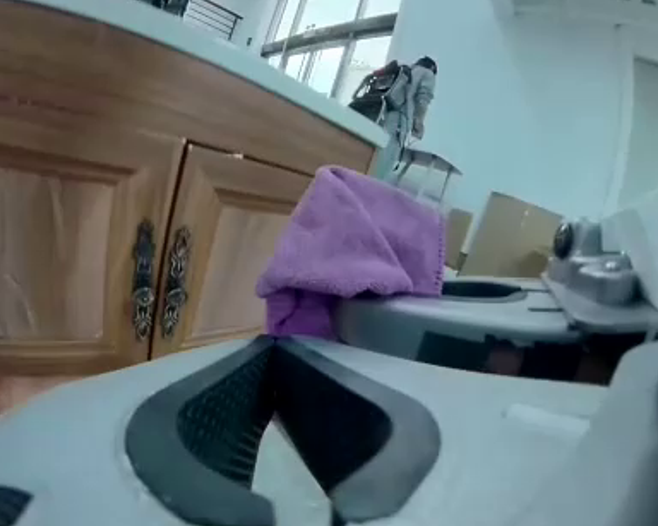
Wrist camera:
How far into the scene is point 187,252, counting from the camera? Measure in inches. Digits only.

9

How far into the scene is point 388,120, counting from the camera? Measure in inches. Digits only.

58

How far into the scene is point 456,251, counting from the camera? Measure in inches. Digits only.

87

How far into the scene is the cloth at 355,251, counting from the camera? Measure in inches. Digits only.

5

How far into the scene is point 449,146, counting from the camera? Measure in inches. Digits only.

84

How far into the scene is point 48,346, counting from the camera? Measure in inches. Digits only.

7

